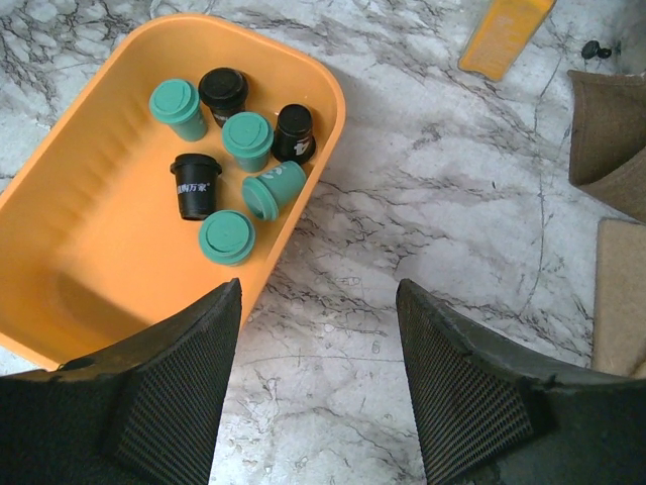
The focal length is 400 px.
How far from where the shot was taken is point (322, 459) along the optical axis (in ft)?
0.855

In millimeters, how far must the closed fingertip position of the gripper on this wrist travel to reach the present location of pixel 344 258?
153

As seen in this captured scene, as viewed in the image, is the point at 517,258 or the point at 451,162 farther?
the point at 451,162

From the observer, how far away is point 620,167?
11.43 inches

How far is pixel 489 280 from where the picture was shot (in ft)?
0.991

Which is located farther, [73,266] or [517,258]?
[517,258]

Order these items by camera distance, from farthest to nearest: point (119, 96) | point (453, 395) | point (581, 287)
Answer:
1. point (581, 287)
2. point (119, 96)
3. point (453, 395)

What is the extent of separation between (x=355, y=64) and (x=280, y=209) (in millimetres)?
162

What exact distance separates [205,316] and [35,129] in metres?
0.310

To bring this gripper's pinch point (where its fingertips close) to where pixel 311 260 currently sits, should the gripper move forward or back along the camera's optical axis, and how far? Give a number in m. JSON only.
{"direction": "forward", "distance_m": 0.150}

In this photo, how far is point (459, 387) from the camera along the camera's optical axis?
81 millimetres

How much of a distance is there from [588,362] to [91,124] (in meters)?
0.390

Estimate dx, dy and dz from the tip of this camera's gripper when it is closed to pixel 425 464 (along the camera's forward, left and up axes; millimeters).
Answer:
(-38, -34, -44)

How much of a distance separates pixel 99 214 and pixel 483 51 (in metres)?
0.333

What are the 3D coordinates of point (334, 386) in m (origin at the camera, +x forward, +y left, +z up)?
(0.274, -0.007, -0.098)

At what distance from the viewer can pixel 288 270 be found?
29.6 cm

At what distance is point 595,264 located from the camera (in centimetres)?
31.1

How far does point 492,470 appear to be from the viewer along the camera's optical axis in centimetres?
7.1

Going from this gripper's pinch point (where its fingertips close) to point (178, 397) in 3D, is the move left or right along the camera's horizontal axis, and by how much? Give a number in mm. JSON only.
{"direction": "left", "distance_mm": 27}

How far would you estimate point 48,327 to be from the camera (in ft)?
0.809

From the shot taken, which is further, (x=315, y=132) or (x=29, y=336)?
(x=315, y=132)

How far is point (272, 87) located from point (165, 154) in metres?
0.099

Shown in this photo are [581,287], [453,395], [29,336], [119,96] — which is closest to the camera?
[453,395]

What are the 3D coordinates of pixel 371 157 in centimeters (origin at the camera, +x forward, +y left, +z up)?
(32.7, -3.9, 7.2)

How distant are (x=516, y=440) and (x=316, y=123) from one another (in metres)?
0.279

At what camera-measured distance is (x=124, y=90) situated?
0.278 metres

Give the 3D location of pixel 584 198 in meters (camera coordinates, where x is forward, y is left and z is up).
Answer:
(0.327, -0.216, 0.038)
